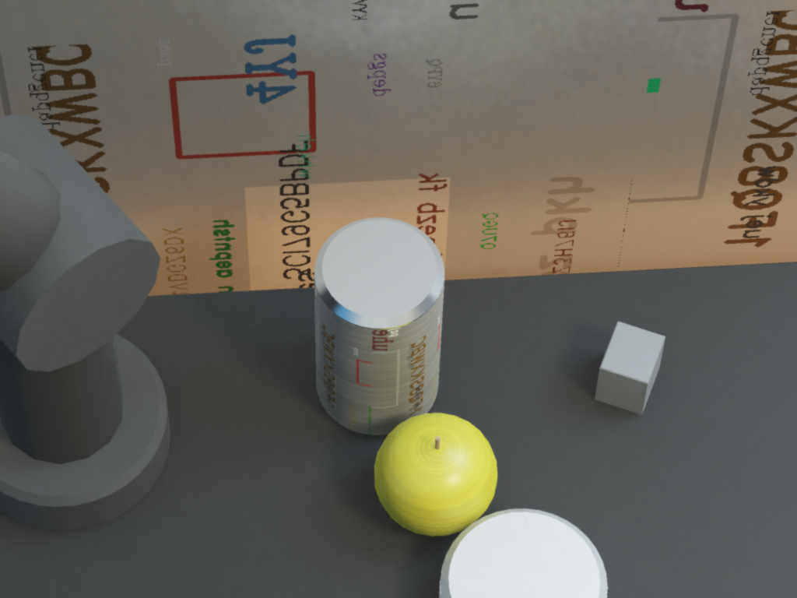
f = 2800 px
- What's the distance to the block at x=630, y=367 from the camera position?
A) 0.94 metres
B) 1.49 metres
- B) 1.49 metres
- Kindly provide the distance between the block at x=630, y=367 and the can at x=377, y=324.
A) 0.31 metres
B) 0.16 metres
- B) 0.16 metres
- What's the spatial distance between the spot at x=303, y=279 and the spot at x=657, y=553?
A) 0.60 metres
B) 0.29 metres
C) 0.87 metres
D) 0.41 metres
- B) 0.29 metres
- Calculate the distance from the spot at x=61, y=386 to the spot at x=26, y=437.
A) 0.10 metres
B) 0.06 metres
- B) 0.06 metres
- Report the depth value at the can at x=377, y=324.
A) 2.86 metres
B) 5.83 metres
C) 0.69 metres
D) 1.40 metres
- D) 1.40 metres
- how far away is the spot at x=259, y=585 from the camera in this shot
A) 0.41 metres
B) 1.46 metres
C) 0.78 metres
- B) 1.46 metres
